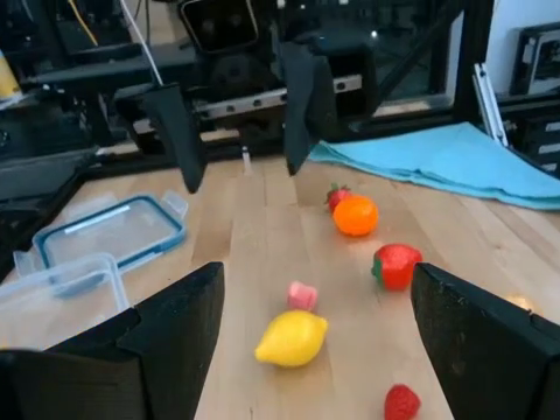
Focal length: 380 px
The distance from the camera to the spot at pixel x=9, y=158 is 337.0 cm.
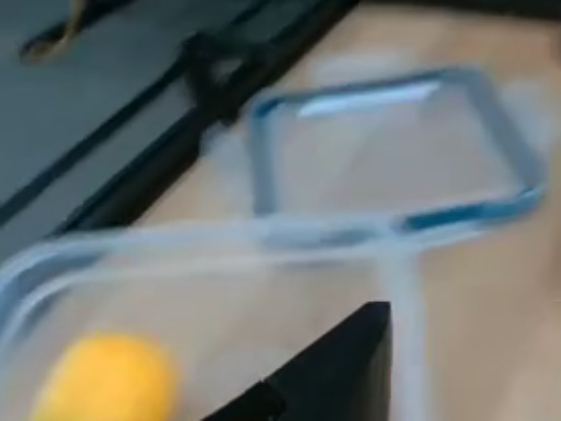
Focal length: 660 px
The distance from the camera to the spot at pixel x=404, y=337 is 31.0 cm.
